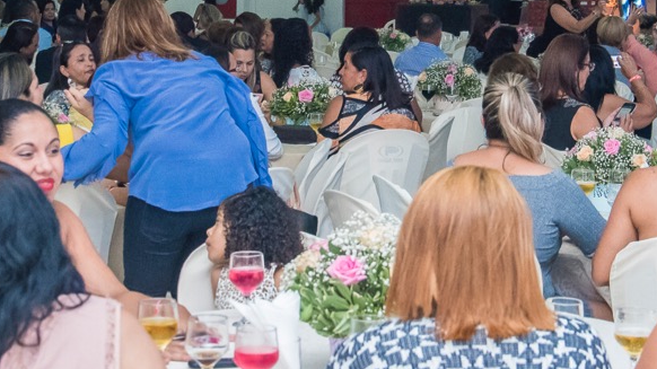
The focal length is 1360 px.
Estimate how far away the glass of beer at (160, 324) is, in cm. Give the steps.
Endpoints: (163, 297), (163, 352)
True span ≈ 11.5 cm
Span in the image = 352 − 297 = 55 px
Depth = focal length × true span / span in the image = 1360 × 11.5 / 55 = 284.4 cm
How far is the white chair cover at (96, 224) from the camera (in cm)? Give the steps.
Endpoints: (56, 191), (109, 257)
True span ≈ 32.8 cm
Span in the image = √((109 − 56)² + (257 − 191)²) = 85 px
Depth = focal length × true span / span in the image = 1360 × 32.8 / 85 = 524.8 cm
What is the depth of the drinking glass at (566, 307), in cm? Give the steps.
Endpoints: (546, 301), (585, 309)
True span ≈ 8.5 cm
Span in the image = √((585 − 546)² + (309 − 301)²) = 40 px
Depth = focal length × true span / span in the image = 1360 × 8.5 / 40 = 289.0 cm
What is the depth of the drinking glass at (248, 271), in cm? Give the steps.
Endpoints: (246, 251), (246, 297)
True span ≈ 10.6 cm
Span in the image = 297 − 251 = 46 px
Depth = focal length × true span / span in the image = 1360 × 10.6 / 46 = 313.4 cm
